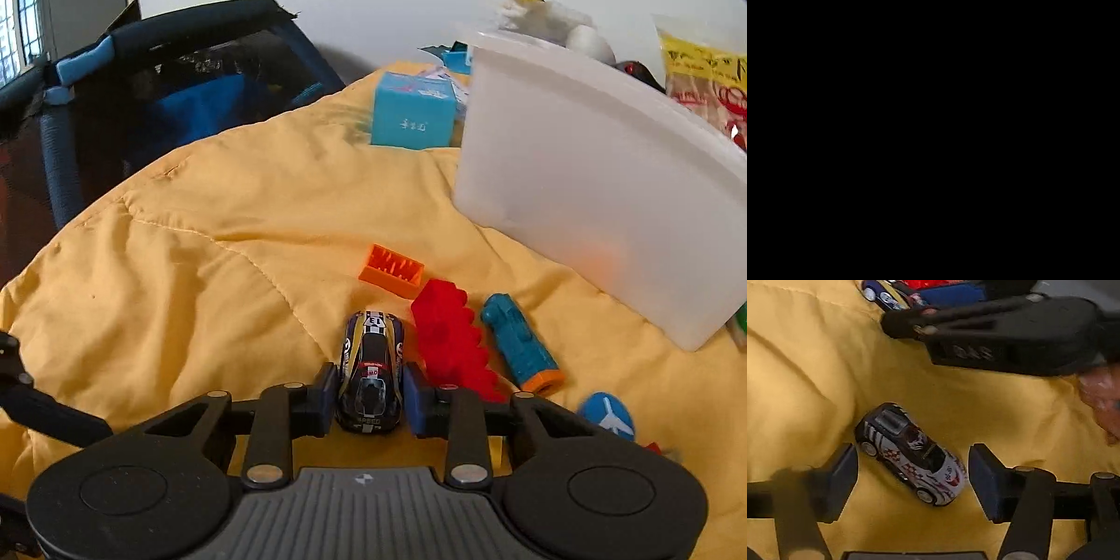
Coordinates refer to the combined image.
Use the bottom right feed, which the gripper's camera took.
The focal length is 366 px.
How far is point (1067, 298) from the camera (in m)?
0.156
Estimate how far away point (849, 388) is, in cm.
18.7
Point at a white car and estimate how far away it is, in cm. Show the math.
Location: (913, 456)
Edge pixels: (865, 415), (958, 494)
Size in the image = √((958 - 865)² + (494 - 415)²) = 122 px
Physical size ≈ 5.9 cm
Distance = focal length × physical size / size in the image = 366 × 5.9 / 122 = 17.7 cm
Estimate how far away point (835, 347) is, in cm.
20.2
